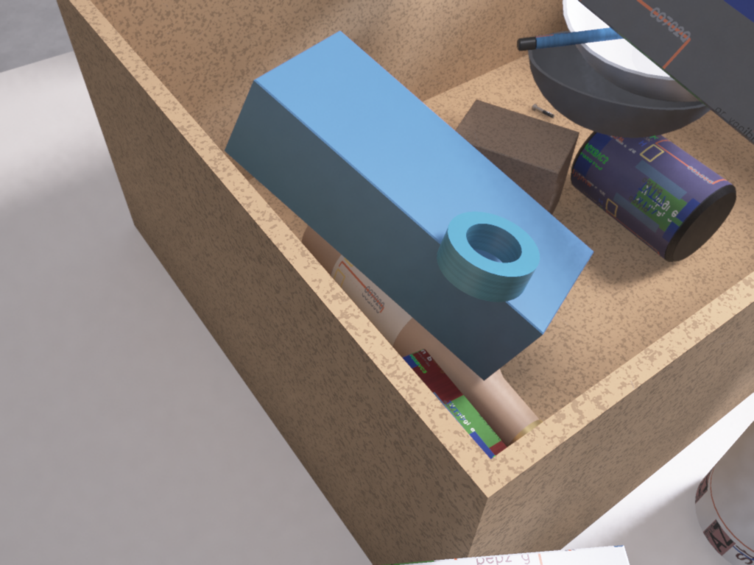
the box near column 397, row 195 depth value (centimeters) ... 42.4
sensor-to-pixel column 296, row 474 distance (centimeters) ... 47.9
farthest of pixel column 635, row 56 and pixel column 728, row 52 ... pixel column 635, row 56
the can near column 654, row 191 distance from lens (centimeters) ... 55.8
